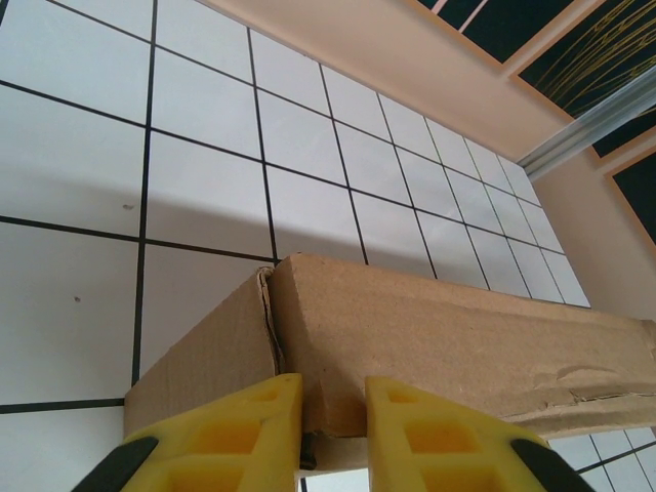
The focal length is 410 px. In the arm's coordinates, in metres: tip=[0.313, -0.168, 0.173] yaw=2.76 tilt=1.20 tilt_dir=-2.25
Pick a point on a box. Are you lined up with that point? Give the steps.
Box: pixel (461, 328)
Spot straight below the gripper: (332, 395)
Offset right in the image ≈ 0.051 m
Offset up in the image ≈ 0.030 m
Image right, in the arm's axes = (cos(yaw), sin(yaw)) = (cos(2.76), sin(2.76)) = (-0.928, 0.372)
Image up, in the arm's axes = (-sin(yaw), cos(yaw)) = (-0.372, -0.928)
Move = offset right × image right + offset up × image up = 0.051 × (-0.928, 0.372) + 0.030 × (-0.372, -0.928) = (-0.058, -0.009) m
Target = tip + move = (0.313, -0.168) + (-0.058, -0.009) = (0.255, -0.177) m
Distance to move = √((-0.058)² + (-0.009)²) = 0.059 m
Lined up (within 0.02 m)? 0.059 ≥ 0.02, so no
